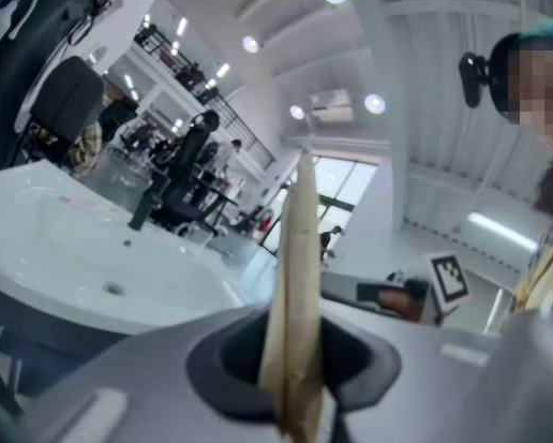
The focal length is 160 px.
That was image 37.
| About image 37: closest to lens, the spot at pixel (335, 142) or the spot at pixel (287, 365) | The spot at pixel (287, 365) |
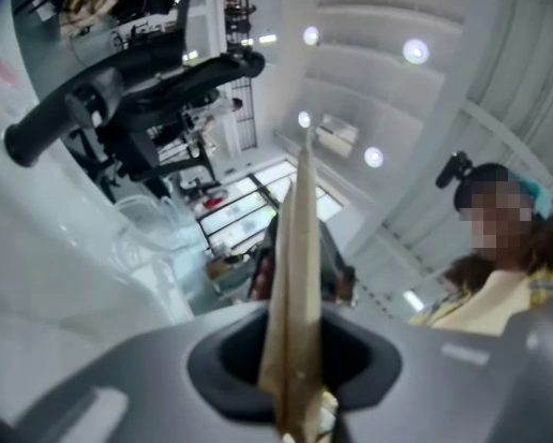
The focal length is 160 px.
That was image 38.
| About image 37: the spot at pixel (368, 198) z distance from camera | 3.8 m |
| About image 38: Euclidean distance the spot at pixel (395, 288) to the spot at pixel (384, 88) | 5.0 m |
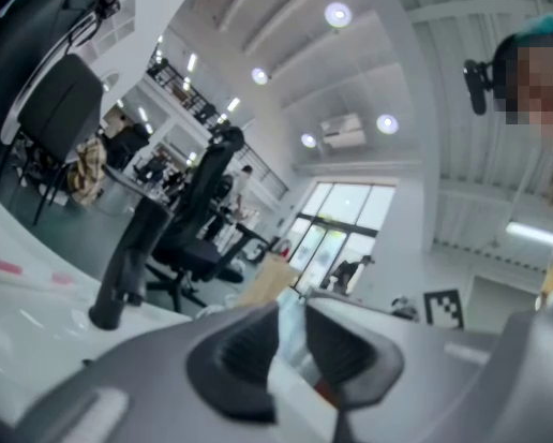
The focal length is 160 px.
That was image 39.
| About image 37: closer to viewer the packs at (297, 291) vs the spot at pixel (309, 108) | The packs at (297, 291) |
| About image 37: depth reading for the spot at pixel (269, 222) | 5.3 m |
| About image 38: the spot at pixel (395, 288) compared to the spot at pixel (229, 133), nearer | The spot at pixel (395, 288) |
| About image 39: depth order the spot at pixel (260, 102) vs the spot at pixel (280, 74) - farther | The spot at pixel (260, 102) |
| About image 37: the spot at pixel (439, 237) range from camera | 2.4 m |
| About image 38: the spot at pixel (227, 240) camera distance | 4.4 m |
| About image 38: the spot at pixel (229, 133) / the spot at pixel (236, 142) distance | 0.4 m |
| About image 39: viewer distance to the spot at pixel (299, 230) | 5.7 m |
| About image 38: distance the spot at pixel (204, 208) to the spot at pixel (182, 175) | 2.2 m |
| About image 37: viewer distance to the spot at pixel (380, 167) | 3.9 m |
